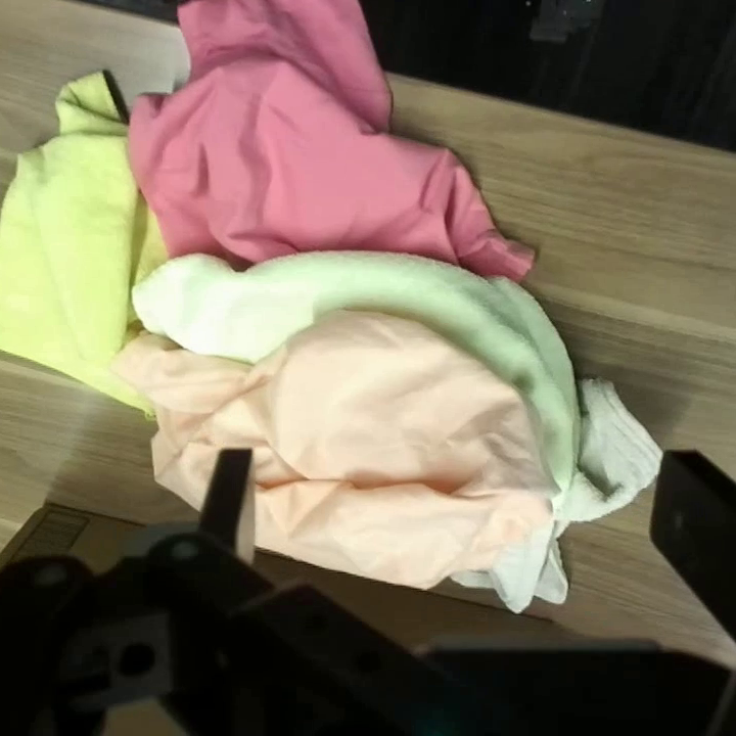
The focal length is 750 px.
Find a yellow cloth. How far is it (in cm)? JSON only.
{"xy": [79, 241], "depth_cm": 51.0}
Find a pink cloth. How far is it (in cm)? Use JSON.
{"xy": [406, 487], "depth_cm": 45.0}
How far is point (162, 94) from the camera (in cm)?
46.6
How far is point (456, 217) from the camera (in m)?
0.495
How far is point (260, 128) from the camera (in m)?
0.464
